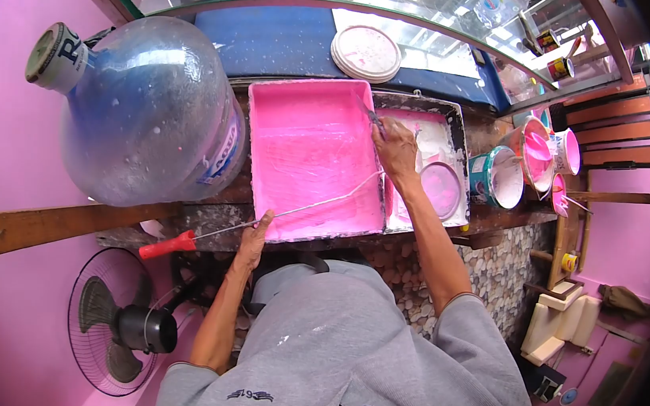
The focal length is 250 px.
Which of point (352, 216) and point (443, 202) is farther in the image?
point (443, 202)

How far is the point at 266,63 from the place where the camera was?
1.726ft

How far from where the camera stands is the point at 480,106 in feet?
2.068

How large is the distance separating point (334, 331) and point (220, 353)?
224 mm

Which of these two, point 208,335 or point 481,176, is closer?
point 208,335

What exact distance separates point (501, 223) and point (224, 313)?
900mm

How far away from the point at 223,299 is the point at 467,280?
1.355 ft

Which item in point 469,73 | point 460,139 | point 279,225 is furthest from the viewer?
point 469,73

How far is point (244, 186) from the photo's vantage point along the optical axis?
562 millimetres

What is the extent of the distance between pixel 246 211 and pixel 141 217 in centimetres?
25.8

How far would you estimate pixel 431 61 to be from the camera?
88.9cm

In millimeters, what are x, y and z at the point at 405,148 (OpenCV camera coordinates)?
(135, -91, 389)

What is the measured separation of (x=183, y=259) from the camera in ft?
3.937

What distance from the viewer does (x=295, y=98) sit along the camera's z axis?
53.9cm

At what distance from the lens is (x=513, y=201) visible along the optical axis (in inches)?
21.19

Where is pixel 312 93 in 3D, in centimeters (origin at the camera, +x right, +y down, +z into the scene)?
(-2.8, -25.9, 54.2)

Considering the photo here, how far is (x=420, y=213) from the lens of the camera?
1.234ft

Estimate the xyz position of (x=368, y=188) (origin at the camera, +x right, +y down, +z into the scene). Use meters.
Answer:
(0.099, -0.033, 0.551)

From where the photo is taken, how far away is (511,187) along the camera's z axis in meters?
0.569

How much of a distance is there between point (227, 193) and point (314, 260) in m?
0.264

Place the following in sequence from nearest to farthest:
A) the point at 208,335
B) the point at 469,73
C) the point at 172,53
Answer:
1. the point at 172,53
2. the point at 208,335
3. the point at 469,73

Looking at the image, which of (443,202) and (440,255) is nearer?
(440,255)

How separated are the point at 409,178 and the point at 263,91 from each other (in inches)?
14.46
